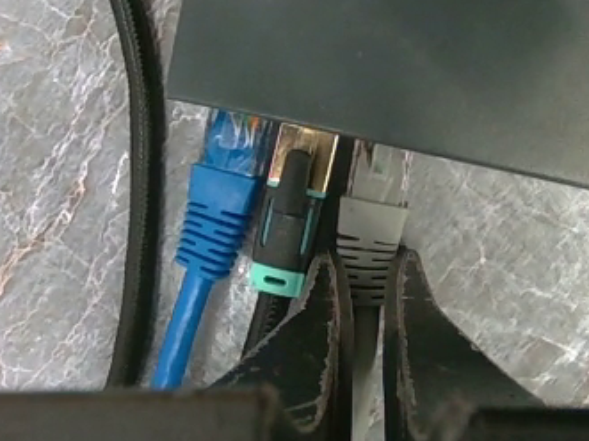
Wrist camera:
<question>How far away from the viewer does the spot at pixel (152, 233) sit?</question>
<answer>~0.159 metres</answer>
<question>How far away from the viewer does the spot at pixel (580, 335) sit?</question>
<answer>~0.146 metres</answer>
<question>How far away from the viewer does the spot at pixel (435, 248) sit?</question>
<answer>~0.150 metres</answer>
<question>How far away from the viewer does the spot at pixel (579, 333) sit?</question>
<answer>~0.146 metres</answer>
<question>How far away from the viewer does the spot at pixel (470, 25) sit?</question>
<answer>~0.119 metres</answer>
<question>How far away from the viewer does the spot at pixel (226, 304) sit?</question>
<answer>~0.160 metres</answer>
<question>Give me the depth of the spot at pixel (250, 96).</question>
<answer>~0.129 metres</answer>
